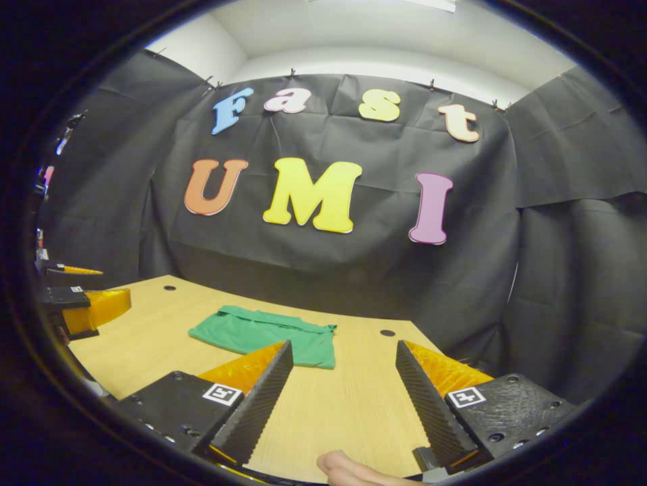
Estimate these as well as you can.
- Could you estimate how far the spot at pixel (x=494, y=157) is from the camera, in centimeters? Just the number.
= 70.6
- What's farther from the viewpoint: the green shirt at (x=265, y=331) or the spot at pixel (x=232, y=279)?
= spot at pixel (x=232, y=279)
- ok so the spot at pixel (x=390, y=409) and the spot at pixel (x=479, y=289), which one is further away from the camera in this shot
= spot at pixel (x=479, y=289)
- how far the spot at pixel (x=232, y=279) from the green shirt at (x=265, y=331)
I need it in centimeters. Just the number.
= 34.9
- What's the spatial distance between the spot at pixel (x=240, y=185) and the spot at pixel (x=494, y=157), in centimeters? Just the number.
= 117.9
- Would the spot at pixel (x=357, y=253) be more than 60cm from the camera in this shot? True or false?
= True.
- Tell me how far into the scene the spot at pixel (x=240, y=185) sits, measured from the camera. I need it in centimeters. Just the number.
= 84.6
- What depth would a depth sensor at the camera report for the spot at pixel (x=457, y=109), in centimeters? Just the number.
= 78.5
